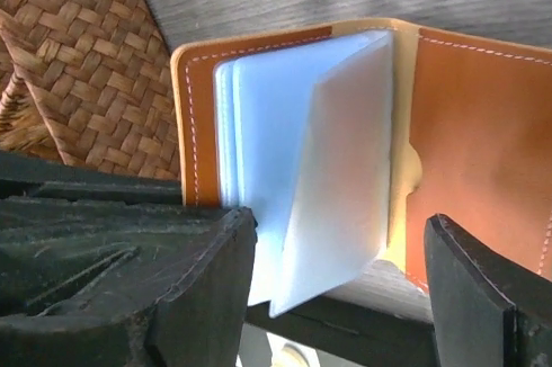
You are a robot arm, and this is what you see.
Please estimate how far the card holder at <490, 96> lies ahead of the gripper tips along its pointing axis. (Unit: centimeters) Tell me briefly. -> Approximately 3.3cm.
Side of the wicker basket at <55, 41> with respect to the end effector: left or right? Tell me briefly. -> Left!
Approach-axis distance from fingertips to the wicker basket at <55, 41>, please. (Unit: centimeters) Tell me briefly. -> 12.4cm or so.
